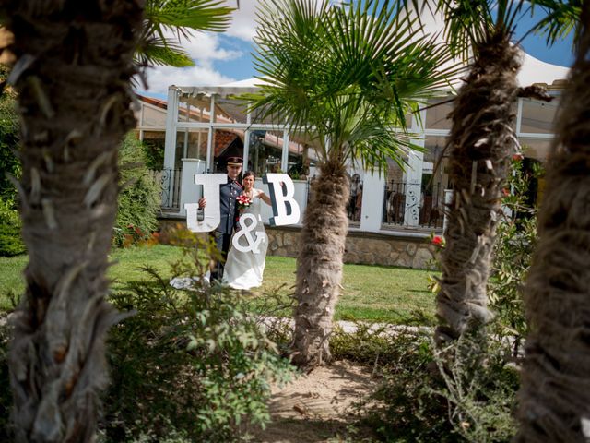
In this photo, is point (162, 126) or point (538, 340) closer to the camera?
point (538, 340)

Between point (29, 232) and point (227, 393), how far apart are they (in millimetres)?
1426

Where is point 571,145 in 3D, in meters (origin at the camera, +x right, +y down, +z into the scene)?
(0.86, -0.24, 1.63)

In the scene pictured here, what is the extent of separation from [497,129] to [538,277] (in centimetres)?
173

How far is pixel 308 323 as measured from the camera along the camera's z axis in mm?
4652

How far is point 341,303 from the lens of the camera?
7.75m

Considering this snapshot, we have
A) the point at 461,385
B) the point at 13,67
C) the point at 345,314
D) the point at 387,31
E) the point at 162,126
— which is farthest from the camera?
the point at 162,126

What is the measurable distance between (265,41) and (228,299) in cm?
249

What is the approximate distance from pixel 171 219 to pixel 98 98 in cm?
1283

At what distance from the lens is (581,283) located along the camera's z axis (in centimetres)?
156

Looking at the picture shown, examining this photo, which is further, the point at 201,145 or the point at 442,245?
the point at 201,145

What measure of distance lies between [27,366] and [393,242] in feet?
37.6

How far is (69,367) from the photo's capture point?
70.8 inches

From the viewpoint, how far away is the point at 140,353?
123 inches

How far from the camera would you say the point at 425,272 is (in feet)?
39.0

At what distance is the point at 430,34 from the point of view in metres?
4.09

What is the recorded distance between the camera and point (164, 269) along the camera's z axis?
9.96 meters

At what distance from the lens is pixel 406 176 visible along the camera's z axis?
14242 millimetres

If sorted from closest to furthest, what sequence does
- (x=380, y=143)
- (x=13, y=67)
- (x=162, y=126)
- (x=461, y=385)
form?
(x=13, y=67)
(x=461, y=385)
(x=380, y=143)
(x=162, y=126)

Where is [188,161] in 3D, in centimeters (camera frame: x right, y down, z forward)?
(-282, -160, 1379)

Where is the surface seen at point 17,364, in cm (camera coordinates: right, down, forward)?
(-97, 50, 183)

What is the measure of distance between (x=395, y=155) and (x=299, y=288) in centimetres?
176

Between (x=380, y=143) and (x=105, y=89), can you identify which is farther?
(x=380, y=143)
